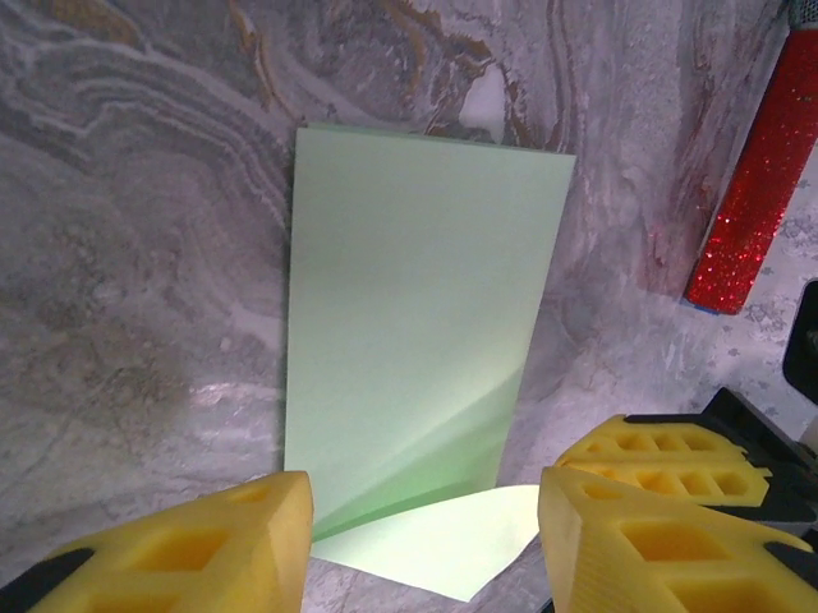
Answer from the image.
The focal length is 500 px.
jaws-to-paper at x=424, y=236 translation (centimeters; count right and up and forward as positive) ... [+0.1, +3.3, +5.4]
